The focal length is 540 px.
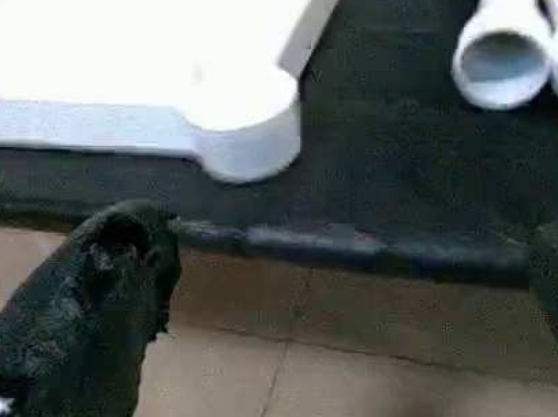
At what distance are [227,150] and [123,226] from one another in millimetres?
215

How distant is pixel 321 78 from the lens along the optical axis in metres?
0.393

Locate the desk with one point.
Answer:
(407, 161)

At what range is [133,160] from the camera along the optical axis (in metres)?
0.344

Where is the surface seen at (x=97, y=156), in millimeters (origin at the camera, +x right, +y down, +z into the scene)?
(-116, -34, 353)

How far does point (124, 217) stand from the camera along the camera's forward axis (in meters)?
0.088

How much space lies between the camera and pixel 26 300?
74mm

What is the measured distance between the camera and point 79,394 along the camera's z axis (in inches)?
2.81

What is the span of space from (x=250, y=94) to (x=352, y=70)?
0.391ft

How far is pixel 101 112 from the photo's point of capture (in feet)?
1.093

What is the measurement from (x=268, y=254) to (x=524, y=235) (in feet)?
0.420

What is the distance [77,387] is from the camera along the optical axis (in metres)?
0.071

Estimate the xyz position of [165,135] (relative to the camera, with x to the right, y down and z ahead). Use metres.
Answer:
(-0.068, -0.044, 0.330)

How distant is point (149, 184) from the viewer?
323 millimetres
